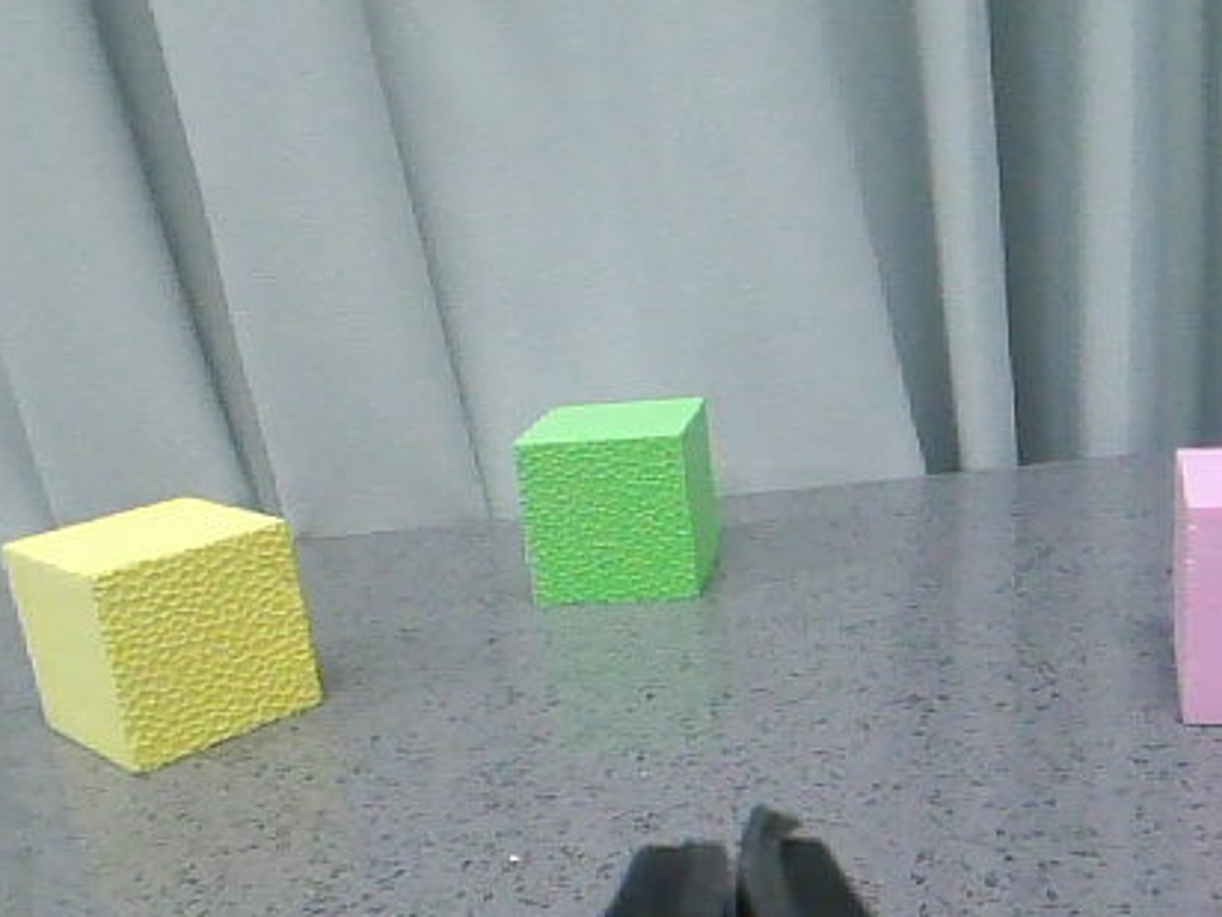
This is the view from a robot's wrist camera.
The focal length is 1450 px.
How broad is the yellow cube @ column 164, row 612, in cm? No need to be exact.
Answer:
8 cm
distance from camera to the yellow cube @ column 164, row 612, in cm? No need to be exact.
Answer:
41 cm
